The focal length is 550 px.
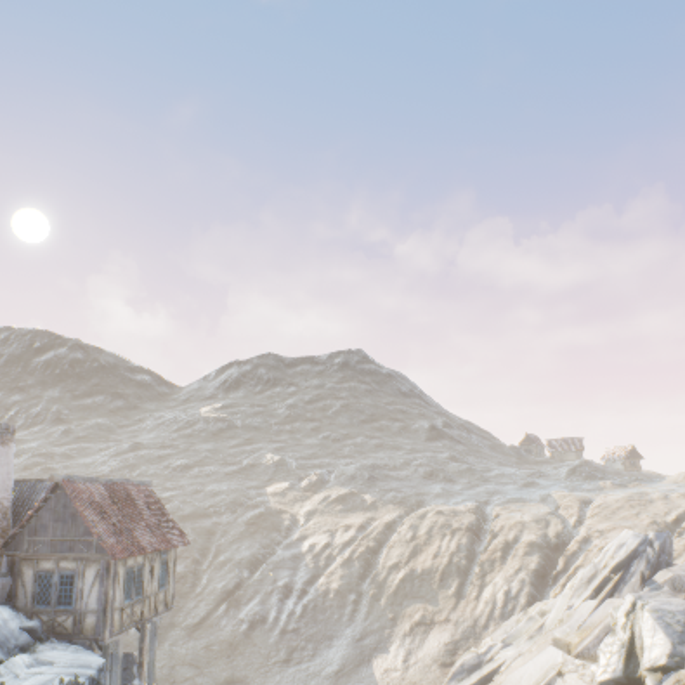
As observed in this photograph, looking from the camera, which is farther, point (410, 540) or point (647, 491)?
point (647, 491)

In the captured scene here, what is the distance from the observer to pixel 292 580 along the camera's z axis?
4825cm

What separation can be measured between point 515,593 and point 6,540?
36103mm

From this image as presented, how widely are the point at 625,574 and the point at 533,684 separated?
8.37 m

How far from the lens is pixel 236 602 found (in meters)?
44.7

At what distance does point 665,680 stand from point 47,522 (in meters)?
26.1

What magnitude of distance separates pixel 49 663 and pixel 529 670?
25518 mm

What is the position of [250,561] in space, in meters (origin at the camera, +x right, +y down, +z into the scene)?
(-8.99, 21.72, 51.87)

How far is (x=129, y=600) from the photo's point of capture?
69.5 ft

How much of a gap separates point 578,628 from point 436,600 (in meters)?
15.6

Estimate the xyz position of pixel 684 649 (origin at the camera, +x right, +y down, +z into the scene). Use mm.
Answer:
(14715, 13342, 22267)

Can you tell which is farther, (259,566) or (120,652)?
(259,566)

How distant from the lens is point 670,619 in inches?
950

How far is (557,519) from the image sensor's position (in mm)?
54018

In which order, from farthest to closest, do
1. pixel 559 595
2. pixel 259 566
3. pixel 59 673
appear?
pixel 259 566
pixel 559 595
pixel 59 673

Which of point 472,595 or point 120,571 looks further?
point 472,595

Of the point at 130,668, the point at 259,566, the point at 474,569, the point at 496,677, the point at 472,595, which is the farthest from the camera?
the point at 259,566

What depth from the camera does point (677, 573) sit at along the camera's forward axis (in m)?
28.3

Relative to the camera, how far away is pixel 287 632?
41372 mm

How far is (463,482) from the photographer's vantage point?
77415mm

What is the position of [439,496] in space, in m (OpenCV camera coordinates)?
(12.38, 20.21, 68.62)

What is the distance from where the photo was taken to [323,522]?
200 ft

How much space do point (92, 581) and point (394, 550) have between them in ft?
122
